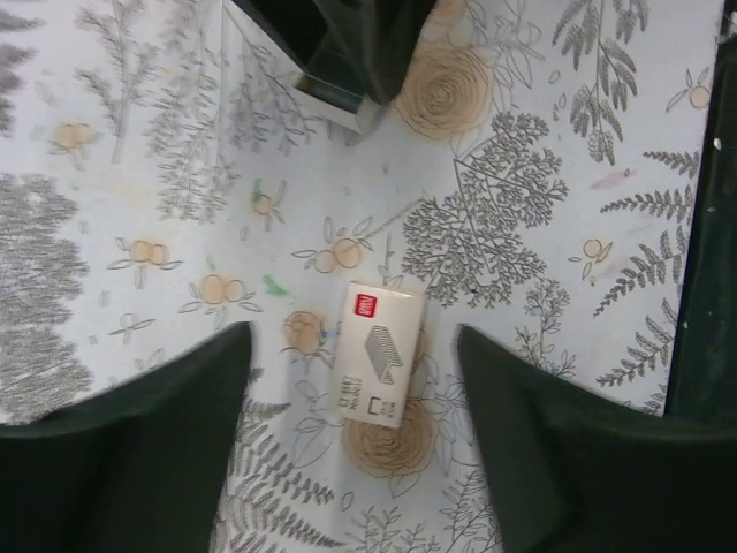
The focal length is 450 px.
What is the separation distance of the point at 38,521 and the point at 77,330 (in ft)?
0.558

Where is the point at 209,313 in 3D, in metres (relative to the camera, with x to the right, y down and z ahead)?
(-0.066, 0.015, 0.198)

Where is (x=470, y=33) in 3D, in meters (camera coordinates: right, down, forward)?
(0.046, -0.102, 0.184)

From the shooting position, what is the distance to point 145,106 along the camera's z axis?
195mm

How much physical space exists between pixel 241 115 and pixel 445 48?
9.0 centimetres

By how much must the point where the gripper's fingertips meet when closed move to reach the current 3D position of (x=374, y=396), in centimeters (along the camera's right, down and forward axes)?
(0.7, 2.8, 3.0)

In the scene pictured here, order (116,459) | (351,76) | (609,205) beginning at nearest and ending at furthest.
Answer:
(116,459)
(351,76)
(609,205)

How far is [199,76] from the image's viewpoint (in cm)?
19.3

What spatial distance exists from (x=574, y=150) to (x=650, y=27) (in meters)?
0.057

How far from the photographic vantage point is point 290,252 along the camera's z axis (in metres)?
0.194

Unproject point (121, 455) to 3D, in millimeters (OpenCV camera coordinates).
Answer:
(-37, 27, 69)

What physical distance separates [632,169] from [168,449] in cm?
19.4

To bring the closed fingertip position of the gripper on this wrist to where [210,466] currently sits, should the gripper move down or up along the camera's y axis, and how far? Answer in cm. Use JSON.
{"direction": "down", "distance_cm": 2.7}

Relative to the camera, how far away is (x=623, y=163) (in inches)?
7.22

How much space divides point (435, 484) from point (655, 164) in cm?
16.3

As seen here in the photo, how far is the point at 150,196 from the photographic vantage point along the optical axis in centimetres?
19.7

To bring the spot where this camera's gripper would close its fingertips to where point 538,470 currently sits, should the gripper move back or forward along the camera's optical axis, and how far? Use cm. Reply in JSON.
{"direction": "back", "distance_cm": 6.4}

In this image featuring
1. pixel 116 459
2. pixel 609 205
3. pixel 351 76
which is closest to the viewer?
pixel 116 459

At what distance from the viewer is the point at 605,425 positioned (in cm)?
6.8

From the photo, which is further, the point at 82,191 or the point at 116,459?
the point at 82,191

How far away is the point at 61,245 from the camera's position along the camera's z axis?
20.0 centimetres

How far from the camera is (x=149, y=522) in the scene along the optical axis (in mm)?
79

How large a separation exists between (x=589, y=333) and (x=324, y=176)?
129mm

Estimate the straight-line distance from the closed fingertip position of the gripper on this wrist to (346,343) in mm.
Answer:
30

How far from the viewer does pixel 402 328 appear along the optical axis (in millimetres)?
176

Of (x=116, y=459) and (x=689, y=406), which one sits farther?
(x=689, y=406)
